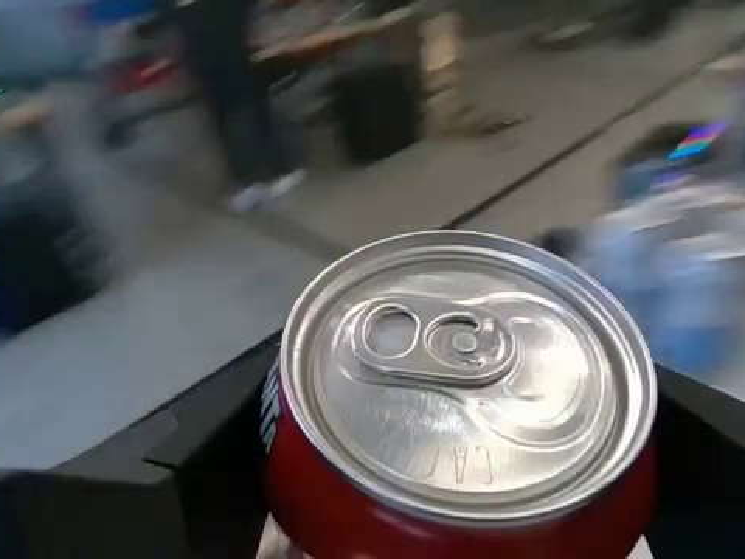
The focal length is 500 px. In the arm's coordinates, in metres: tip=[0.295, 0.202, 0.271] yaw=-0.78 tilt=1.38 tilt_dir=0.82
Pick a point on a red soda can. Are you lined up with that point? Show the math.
Red soda can: at (461, 385)
Spot straight below the gripper: (452, 371)
Error right in the image ≈ 0.002 m
Error up in the image ≈ -0.029 m
Image right, in the arm's axes = (cos(yaw), sin(yaw)) = (cos(-0.78), sin(-0.78)) = (0.711, -0.703)
Image up, in the arm's axes = (-sin(yaw), cos(yaw)) = (0.703, 0.711)
Move = error right × image right + error up × image up = 0.002 × (0.711, -0.703) + (-0.029) × (0.703, 0.711) = (-0.019, -0.022) m
New position = tip + move = (0.295, 0.202) + (-0.019, -0.022) = (0.276, 0.180) m
Distance to move = √((-0.019)² + (-0.022)²) = 0.029 m
Lined up (within 0.02 m)? 0.029 ≥ 0.02, so no
